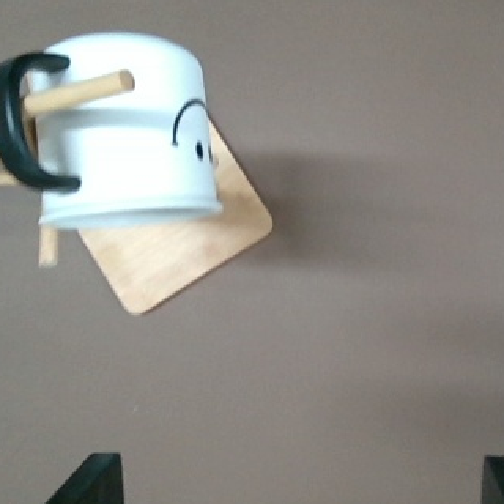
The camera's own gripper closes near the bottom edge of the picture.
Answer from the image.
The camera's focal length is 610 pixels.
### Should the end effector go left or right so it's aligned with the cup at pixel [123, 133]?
Left, judging by the image.

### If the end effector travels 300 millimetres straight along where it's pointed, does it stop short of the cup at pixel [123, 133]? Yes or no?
No

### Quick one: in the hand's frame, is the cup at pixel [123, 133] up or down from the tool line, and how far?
You'd move 110 millimetres up.

